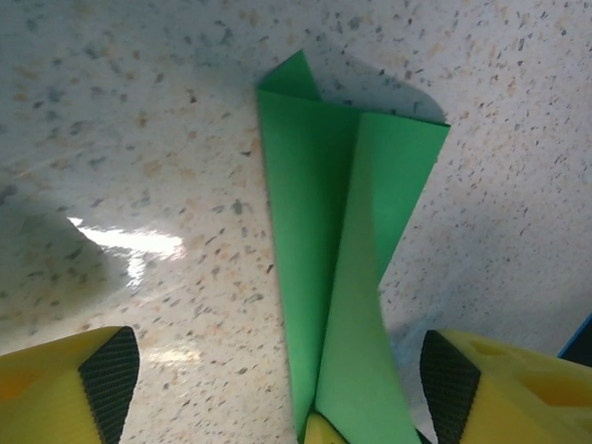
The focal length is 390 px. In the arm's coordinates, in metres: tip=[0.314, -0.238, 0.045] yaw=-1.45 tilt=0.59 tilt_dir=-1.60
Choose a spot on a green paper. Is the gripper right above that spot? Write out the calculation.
Green paper: pixel (309, 135)
Where the gripper would land: (217, 269)
Gap right in the image ≈ 0.031 m
Gap up in the image ≈ 0.037 m
Image right, in the arm's axes = (cos(yaw), sin(yaw)) = (cos(-1.45), sin(-1.45)) = (0.121, -0.993)
Image up, in the arm's axes = (-sin(yaw), cos(yaw)) = (0.993, 0.121)
Move = gap right × image right + gap up × image up = 0.031 × (0.121, -0.993) + 0.037 × (0.993, 0.121) = (0.040, -0.026) m
New position = tip + move = (0.314, -0.238) + (0.040, -0.026) = (0.354, -0.264) m
Length of the move = √(0.040² + (-0.026)²) = 0.048 m
Lined up (within 0.02 m)? 0.048 ≥ 0.02, so no
